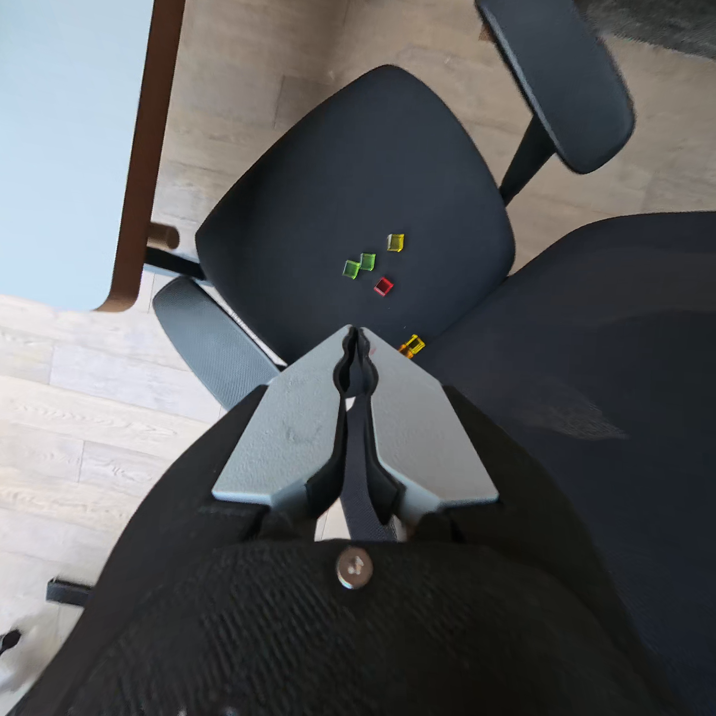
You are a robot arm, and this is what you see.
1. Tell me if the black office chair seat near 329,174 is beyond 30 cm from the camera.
yes
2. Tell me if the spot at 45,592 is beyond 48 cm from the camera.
yes
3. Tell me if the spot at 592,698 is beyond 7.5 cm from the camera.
no
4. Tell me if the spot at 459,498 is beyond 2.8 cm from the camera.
yes
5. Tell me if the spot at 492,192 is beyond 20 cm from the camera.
yes
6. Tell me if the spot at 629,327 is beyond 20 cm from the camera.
yes
